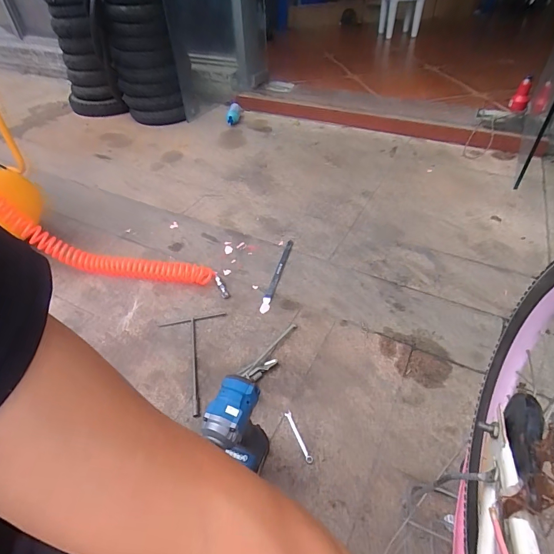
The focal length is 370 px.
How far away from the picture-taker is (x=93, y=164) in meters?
1.509

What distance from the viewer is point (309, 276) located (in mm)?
1073

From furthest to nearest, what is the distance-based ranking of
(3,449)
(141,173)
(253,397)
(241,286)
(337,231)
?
(141,173) → (337,231) → (241,286) → (253,397) → (3,449)

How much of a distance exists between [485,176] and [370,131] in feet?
1.967

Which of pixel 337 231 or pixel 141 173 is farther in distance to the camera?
pixel 141 173

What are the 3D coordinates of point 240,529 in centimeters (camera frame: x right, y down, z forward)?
(-1.8, 12.2, 17.6)

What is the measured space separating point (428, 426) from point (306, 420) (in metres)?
0.249

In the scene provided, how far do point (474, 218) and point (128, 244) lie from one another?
1190 mm

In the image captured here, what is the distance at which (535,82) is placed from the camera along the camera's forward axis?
1.697 m

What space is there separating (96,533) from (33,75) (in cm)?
278.3

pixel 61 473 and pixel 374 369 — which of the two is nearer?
pixel 61 473

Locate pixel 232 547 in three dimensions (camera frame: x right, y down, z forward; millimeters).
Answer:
(-21, 128, 173)

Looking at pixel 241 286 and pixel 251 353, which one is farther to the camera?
pixel 241 286

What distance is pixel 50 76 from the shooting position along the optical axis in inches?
84.32

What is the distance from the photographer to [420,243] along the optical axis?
47.77 inches

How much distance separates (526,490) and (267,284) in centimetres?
78.4

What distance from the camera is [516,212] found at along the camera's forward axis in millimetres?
1269

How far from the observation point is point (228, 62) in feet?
5.806

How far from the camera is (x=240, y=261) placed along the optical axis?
1120 mm

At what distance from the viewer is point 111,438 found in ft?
0.545

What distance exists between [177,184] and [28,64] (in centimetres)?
165.4

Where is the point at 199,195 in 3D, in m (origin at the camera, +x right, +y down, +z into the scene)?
(-0.287, -0.302, 1.357)

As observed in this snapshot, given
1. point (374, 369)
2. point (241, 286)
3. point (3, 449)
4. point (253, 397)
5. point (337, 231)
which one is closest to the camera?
point (3, 449)
